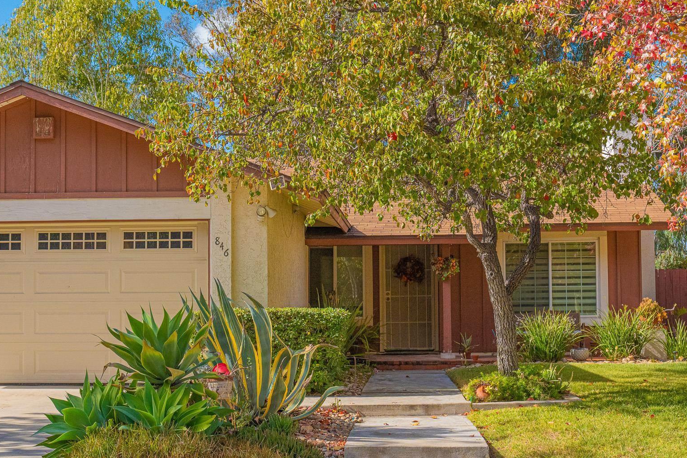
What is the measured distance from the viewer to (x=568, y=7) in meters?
9.74

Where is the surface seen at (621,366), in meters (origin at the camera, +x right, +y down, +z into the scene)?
(4.37, 2.17, 12.06)

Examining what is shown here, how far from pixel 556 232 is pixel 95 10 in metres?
19.4

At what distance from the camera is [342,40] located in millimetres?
9125

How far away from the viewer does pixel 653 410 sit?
8432 millimetres

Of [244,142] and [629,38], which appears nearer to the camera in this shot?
[629,38]

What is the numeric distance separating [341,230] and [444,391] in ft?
15.8

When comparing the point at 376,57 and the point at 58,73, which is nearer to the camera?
the point at 376,57

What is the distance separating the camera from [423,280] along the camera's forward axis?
15.6 meters

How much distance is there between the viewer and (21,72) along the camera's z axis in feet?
89.2

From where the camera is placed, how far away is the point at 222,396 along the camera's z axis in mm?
6308

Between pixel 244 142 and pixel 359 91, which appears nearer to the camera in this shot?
pixel 359 91

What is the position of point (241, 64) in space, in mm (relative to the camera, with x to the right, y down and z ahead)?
(-1281, -2065, 9418)

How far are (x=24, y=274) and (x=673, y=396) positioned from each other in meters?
9.17

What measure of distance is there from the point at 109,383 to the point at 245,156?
4662 mm

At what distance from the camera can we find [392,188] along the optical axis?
28.3ft

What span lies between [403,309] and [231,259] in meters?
5.69

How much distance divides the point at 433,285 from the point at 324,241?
9.15 ft

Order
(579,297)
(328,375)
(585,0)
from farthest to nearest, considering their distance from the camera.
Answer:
(579,297) → (585,0) → (328,375)

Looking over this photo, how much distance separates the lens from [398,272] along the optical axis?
607 inches

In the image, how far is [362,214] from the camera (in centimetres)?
890

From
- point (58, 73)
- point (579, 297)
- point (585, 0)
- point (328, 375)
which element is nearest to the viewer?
point (328, 375)

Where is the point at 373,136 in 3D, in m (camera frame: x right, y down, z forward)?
(0.32, -1.01, 8.24)
